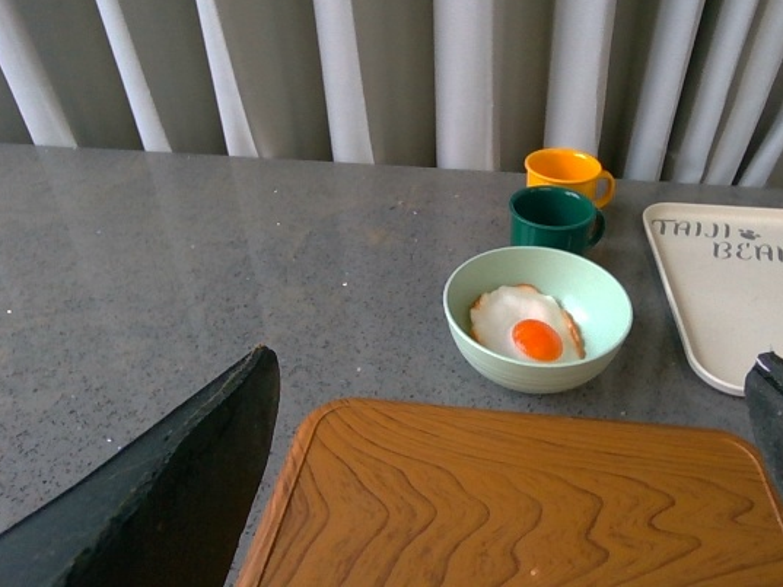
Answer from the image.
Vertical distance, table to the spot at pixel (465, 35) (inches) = 6
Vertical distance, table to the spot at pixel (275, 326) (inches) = 0
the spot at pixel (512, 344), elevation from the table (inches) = 1
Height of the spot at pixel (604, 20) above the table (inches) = 7
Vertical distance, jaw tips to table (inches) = 9
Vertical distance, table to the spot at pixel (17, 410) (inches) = 0
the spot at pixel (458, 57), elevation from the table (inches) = 5
